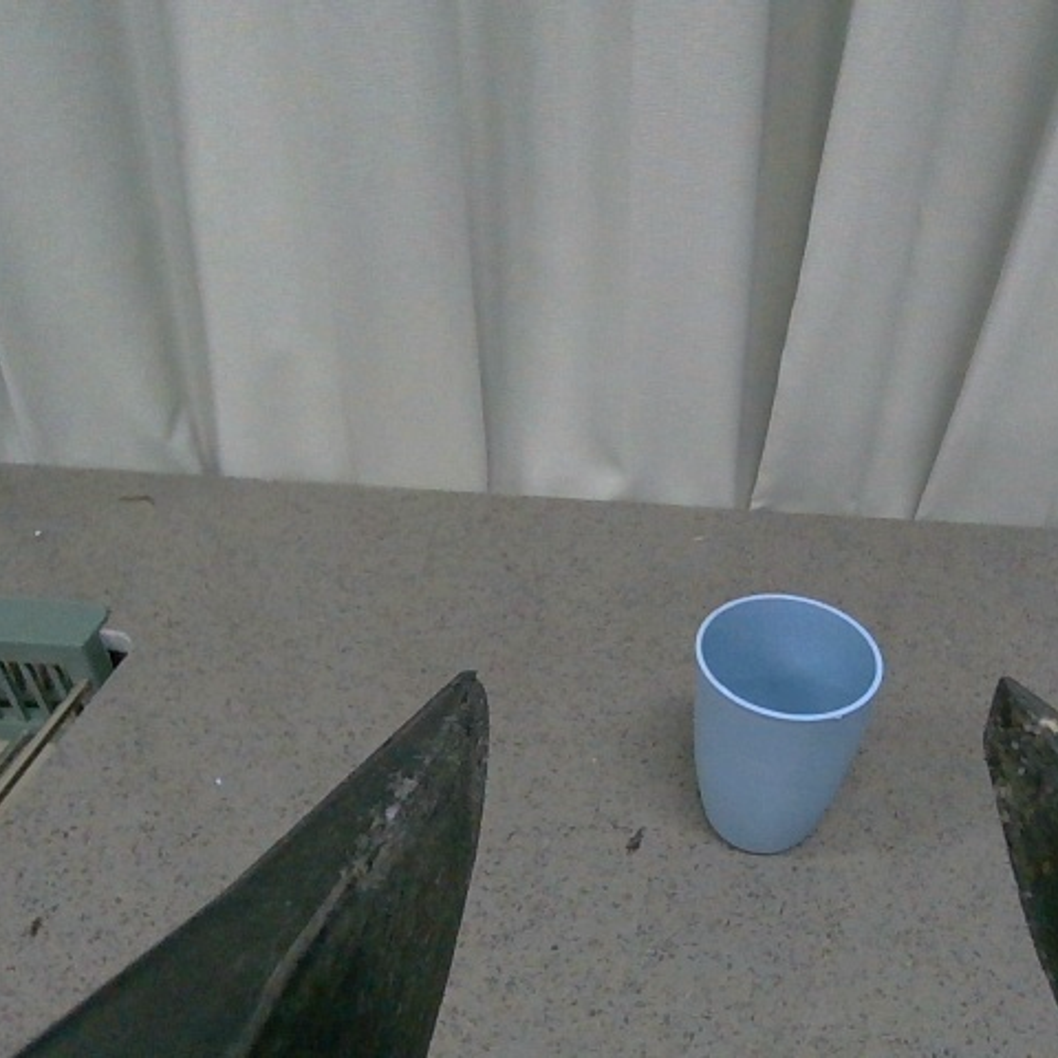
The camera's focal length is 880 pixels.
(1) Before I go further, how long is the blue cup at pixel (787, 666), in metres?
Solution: 0.115
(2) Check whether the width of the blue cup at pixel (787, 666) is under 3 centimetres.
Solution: no
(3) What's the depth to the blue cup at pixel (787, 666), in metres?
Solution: 0.423
